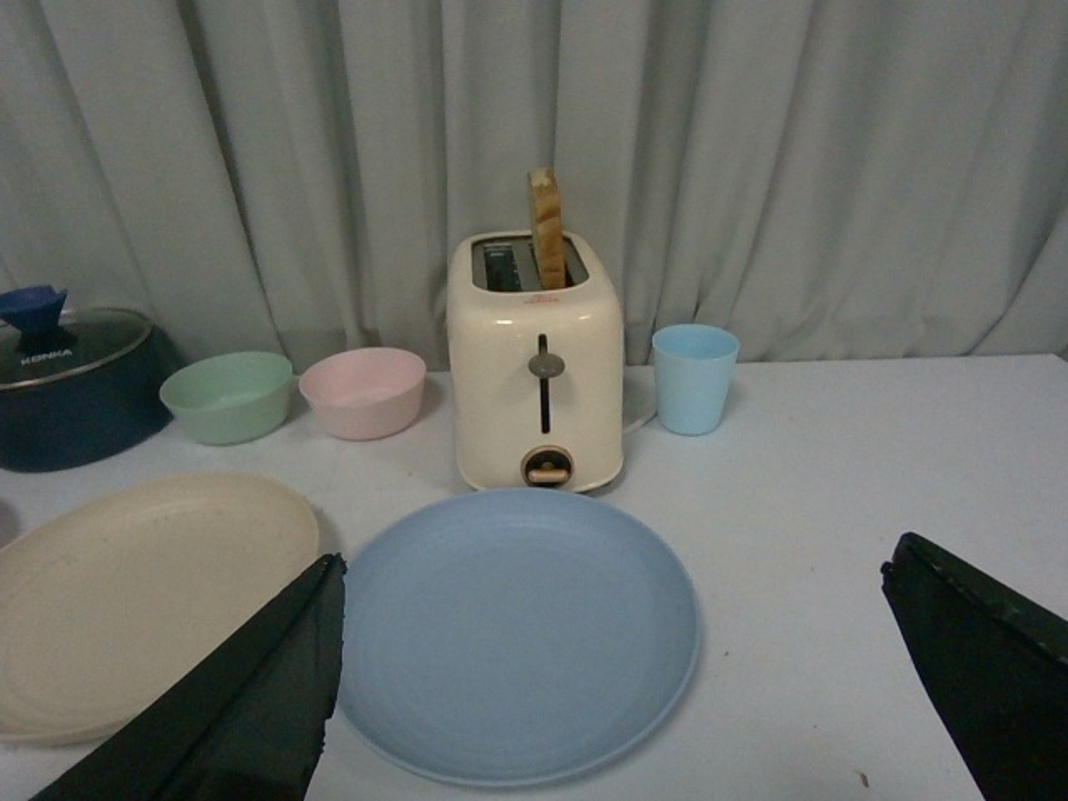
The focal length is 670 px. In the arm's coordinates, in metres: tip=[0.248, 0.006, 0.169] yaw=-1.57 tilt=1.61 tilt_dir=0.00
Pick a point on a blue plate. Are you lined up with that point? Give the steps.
Blue plate: at (514, 633)
Where the gripper would land, going straight down: below the image
Offset right in the image: about -0.030 m
Offset up in the image: about 0.226 m
Image right, in the arm's axes = (cos(yaw), sin(yaw)) = (cos(-1.57), sin(-1.57)) = (0.001, -1.000)
Image up, in the arm's axes = (-sin(yaw), cos(yaw)) = (1.000, 0.001)
Move = offset right * image right + offset up * image up = -0.030 * (0.001, -1.000) + 0.226 * (1.000, 0.001) = (0.226, 0.030) m
New position = tip + move = (0.248, 0.006) + (0.226, 0.030) = (0.474, 0.036) m
Length of the move = sqrt(0.226^2 + 0.030^2) = 0.228 m
Lined up (within 0.02 m)? 0.228 >= 0.02, so no
